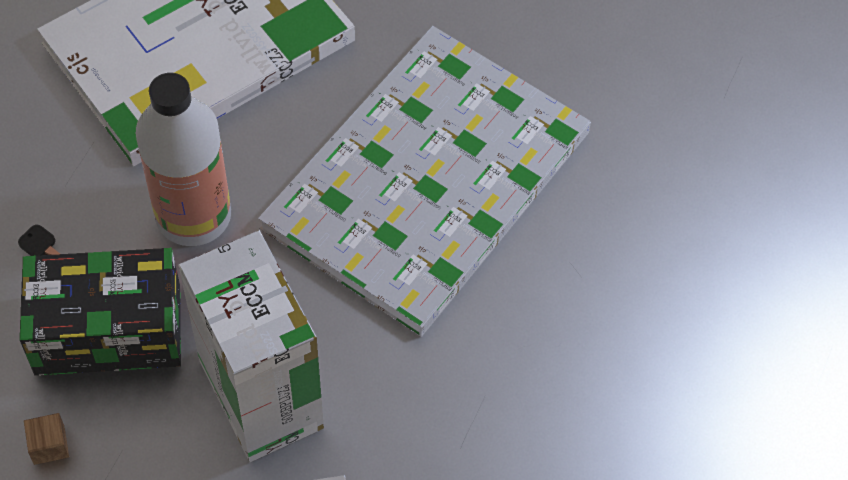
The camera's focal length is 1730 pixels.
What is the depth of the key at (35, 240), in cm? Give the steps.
Physical size ~ 2.9 cm
Edges: (18, 241), (54, 239)
Apparent size = sqrt((54 - 18)**2 + (241 - 239)**2) = 36 px
Depth = focal length * physical size / apparent size = 1730 * 2.9 / 36 = 139.4 cm
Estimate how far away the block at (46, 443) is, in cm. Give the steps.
Physical size ~ 3.4 cm
Edges: (41, 416), (50, 460)
Apparent size = sqrt((50 - 41)**2 + (460 - 416)**2) = 45 px
Depth = focal length * physical size / apparent size = 1730 * 3.4 / 45 = 130.7 cm
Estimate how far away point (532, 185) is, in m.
1.42
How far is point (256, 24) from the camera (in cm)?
149.2
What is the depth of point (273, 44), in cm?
148.2
